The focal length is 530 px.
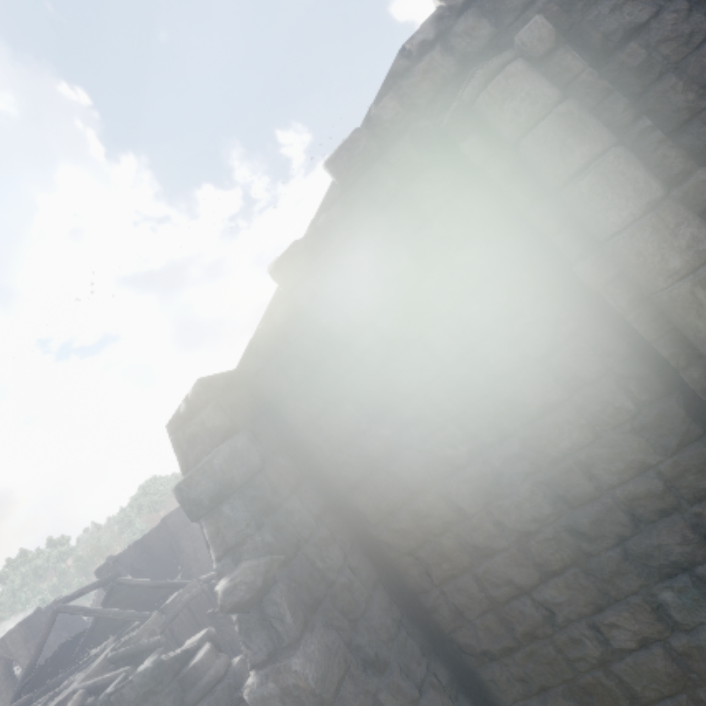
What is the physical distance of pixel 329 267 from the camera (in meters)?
6.43

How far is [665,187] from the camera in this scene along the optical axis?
190 inches

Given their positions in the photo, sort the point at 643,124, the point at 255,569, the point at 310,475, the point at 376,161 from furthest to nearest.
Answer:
the point at 310,475, the point at 376,161, the point at 255,569, the point at 643,124

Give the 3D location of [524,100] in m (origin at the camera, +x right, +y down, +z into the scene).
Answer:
(1.60, -2.38, 4.86)

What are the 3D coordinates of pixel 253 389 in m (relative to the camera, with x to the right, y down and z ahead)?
(-1.35, 0.45, 7.10)

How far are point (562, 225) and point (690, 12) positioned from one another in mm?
2196

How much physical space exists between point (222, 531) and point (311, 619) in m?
1.25

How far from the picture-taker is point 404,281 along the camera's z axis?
6.16 m

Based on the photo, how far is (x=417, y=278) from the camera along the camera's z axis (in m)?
6.11

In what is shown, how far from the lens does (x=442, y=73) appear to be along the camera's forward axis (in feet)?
18.3

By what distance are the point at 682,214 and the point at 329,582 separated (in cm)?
497

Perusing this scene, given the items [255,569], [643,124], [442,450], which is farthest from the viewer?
[442,450]

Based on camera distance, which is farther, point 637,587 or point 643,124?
point 637,587

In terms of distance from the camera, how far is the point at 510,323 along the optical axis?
19.3 ft

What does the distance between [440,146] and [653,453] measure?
12.5 feet

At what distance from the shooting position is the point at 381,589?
22.0ft

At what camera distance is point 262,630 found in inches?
216

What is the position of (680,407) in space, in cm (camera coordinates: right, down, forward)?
(312, 47, 553)

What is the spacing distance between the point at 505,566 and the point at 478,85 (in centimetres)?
515

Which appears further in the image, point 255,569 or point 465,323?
point 465,323

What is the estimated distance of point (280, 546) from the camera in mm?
5790

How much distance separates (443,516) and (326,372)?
7.01 ft

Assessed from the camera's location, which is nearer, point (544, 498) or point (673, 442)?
point (673, 442)
